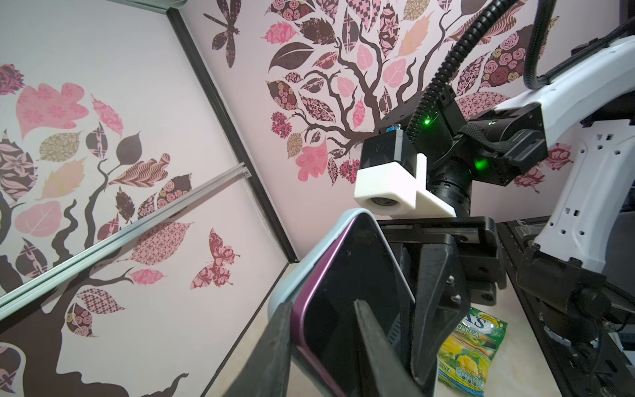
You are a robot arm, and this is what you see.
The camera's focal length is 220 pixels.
the purple phone at (x=356, y=270) forward offset from the jaw tips along the approach axis: 0.02 meters.
the purple phone at (x=356, y=270) left-right offset from the fingertips: Right by 0.02 meters.
